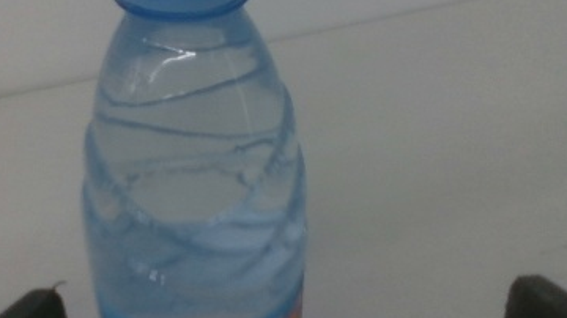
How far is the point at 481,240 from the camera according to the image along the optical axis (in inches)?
12.43

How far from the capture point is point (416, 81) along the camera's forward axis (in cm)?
41.5

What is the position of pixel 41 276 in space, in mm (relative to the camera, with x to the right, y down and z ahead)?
(-99, 48, 290)

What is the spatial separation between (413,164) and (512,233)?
0.060m

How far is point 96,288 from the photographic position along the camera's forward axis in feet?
0.860

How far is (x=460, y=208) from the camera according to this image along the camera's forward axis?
33.1cm

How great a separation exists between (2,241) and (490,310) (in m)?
0.204

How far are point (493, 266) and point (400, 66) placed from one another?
16.0 cm

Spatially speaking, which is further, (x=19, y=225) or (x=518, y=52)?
(x=518, y=52)

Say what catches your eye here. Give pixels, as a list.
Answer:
- bottle (199, 188)

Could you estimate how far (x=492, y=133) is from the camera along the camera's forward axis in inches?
14.88

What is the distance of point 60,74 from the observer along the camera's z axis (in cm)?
40.7

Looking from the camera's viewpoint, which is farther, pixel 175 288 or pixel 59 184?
pixel 59 184

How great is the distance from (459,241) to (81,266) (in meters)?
0.162

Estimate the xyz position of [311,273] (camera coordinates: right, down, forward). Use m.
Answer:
(0.011, 0.047, 0.297)

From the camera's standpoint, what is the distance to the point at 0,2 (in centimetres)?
36.9

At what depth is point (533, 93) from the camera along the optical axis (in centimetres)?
40.9
